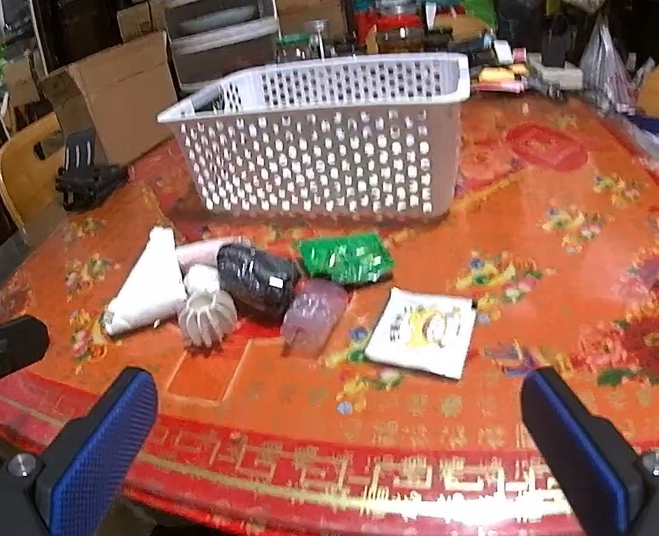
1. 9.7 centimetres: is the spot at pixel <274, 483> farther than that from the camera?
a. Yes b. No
a. Yes
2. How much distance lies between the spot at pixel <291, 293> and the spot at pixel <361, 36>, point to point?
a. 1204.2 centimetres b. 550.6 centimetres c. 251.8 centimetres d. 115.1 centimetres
d. 115.1 centimetres
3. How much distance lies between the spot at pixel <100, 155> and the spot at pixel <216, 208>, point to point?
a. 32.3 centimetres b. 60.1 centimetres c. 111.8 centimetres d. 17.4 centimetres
a. 32.3 centimetres
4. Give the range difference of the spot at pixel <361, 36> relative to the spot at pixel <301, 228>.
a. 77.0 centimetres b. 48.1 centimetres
a. 77.0 centimetres
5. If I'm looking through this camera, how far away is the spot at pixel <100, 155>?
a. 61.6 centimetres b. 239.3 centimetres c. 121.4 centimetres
a. 61.6 centimetres
